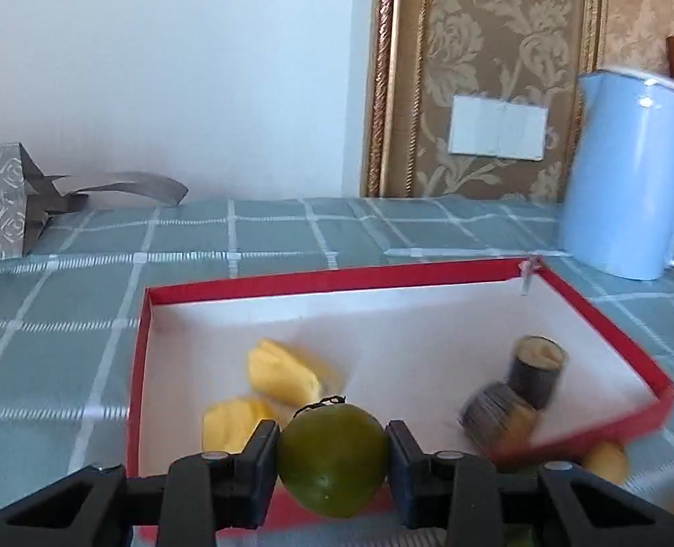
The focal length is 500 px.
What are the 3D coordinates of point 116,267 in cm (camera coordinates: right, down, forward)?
(-20.2, -0.8, 42.8)

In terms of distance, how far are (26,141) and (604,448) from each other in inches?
32.21

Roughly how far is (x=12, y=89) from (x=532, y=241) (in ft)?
2.545

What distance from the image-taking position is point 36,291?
38.2 centimetres

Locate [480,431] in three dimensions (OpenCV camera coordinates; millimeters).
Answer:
(75, 81, 241)

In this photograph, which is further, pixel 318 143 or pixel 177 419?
pixel 318 143

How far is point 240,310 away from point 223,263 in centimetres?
11.0

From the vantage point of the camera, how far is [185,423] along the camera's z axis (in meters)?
0.257

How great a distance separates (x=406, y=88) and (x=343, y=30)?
0.149 metres

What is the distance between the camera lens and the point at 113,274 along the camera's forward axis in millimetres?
417

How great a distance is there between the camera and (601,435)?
0.232 metres

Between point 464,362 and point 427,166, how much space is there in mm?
468

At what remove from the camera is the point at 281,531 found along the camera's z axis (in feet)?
0.665

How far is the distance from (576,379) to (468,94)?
51.8cm

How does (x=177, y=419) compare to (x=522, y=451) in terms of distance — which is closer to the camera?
(x=522, y=451)

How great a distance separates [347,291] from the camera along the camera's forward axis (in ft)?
1.225

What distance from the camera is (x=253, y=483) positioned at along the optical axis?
0.348 feet

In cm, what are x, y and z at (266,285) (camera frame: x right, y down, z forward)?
(-5.0, 0.8, 35.5)

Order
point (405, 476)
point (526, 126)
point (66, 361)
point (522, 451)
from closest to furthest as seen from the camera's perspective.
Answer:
point (405, 476) < point (522, 451) < point (66, 361) < point (526, 126)

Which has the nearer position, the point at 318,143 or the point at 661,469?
the point at 661,469

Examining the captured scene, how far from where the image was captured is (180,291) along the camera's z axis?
33.6 cm

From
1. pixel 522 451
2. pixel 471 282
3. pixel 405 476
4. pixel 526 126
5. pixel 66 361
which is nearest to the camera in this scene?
pixel 405 476

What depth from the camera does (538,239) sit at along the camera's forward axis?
0.573 meters
